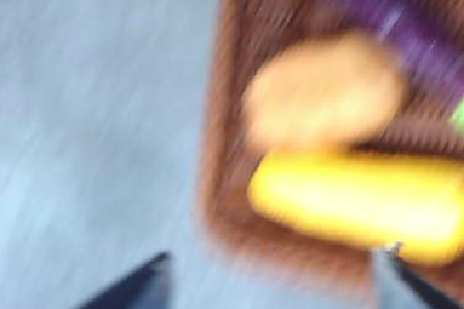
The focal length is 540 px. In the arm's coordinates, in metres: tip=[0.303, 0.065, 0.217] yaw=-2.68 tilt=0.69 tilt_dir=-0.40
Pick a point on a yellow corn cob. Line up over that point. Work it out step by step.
Yellow corn cob: at (364, 200)
Spot straight below the gripper: (429, 250)
Error right in the picture ≈ -0.033 m
Error up in the picture ≈ 0.025 m
Picture right, in the arm's axes = (cos(yaw), sin(yaw)) = (cos(-2.68), sin(-2.68)) = (-0.895, -0.445)
Picture up, in the arm's axes = (-sin(yaw), cos(yaw)) = (0.445, -0.895)
Move = error right × picture right + error up × picture up = -0.033 × (-0.895, -0.445) + 0.025 × (0.445, -0.895) = (0.041, -0.008) m
Goal = tip + move = (0.303, 0.065) + (0.041, -0.008) = (0.344, 0.057) m
Distance to move = √(0.041² + (-0.008)²) = 0.042 m
Lined up before moving (within 0.02 m)? 0.042 ≥ 0.02, so no
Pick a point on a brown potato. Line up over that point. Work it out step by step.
Brown potato: at (328, 93)
Spot straight below the gripper: (429, 250)
Error right in the picture ≈ -0.043 m
Error up in the picture ≈ 0.078 m
Picture right, in the arm's axes = (cos(yaw), sin(yaw)) = (cos(-2.68), sin(-2.68)) = (-0.895, -0.445)
Picture up, in the arm's axes = (-sin(yaw), cos(yaw)) = (0.445, -0.895)
Move = error right × picture right + error up × picture up = -0.043 × (-0.895, -0.445) + 0.078 × (0.445, -0.895) = (0.073, -0.051) m
Goal = tip + move = (0.303, 0.065) + (0.073, -0.051) = (0.376, 0.014) m
Distance to move = √(0.073² + (-0.051)²) = 0.089 m
Lined up before moving (within 0.02 m)? 0.089 ≥ 0.02, so no
